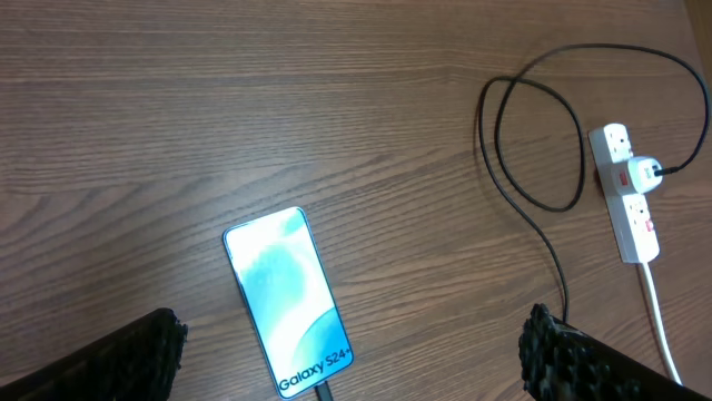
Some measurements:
**Question:** Along the viewing direction, how far away is the surface at <609, 248> in centimeters? A rough figure will do. Answer in JSON.
**Answer:** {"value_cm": 53}

**Question:** Is the surface at <630, 231> more distant from the camera than 80 centimetres? Answer in JSON.
**Answer:** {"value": false}

**Question:** Which object has the greater depth, the surface at <551, 230> or the surface at <603, 37>? Answer in JSON.
**Answer:** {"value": "surface at <603, 37>"}

**Question:** At what distance from the camera does the surface at <447, 214> appear in centimeters? A rough figure will do. Answer in JSON.
**Answer:** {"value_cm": 42}

**Question:** How far does the surface at <552, 231> lie from the point of view of this shot in centimeters? A rough figure will do. Answer in JSON.
**Answer:** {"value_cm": 48}

**Question:** Is the surface at <666, 134> less than 100 centimetres out from the lens? Answer in JSON.
**Answer:** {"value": true}

**Question:** Determine the distance from the surface at <666, 134> to the surface at <609, 248>. Measure in centimeters. A rough figure will do. Answer in JSON.
**Answer:** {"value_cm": 28}

**Question:** Checking: how far is the surface at <630, 231> from the surface at <447, 214> in centimeters? A rough figure will do. Answer in JSON.
**Answer:** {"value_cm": 31}

